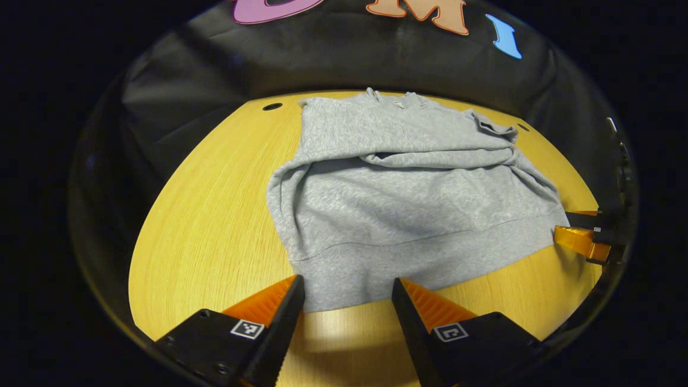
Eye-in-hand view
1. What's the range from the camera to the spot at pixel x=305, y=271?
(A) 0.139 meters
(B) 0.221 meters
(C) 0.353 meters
A
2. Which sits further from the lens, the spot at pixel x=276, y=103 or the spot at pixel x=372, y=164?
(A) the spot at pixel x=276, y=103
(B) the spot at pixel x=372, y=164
A
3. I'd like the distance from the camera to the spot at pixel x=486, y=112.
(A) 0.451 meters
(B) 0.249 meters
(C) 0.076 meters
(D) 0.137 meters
A
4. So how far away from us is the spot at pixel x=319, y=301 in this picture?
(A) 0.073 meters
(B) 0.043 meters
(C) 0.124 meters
C
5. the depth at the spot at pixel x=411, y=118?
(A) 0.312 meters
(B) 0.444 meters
A
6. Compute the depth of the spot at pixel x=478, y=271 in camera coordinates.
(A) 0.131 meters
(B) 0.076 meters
A
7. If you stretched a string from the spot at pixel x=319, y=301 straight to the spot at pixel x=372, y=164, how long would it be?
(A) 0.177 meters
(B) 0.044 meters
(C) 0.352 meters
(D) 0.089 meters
A
